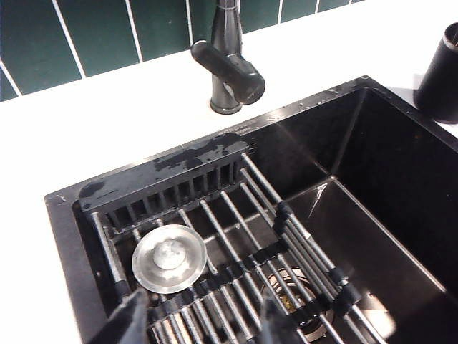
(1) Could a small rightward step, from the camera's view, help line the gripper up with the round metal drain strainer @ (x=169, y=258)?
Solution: No.
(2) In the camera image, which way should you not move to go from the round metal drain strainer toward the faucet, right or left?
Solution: Left.
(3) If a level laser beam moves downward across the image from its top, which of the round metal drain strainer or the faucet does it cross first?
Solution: The faucet.
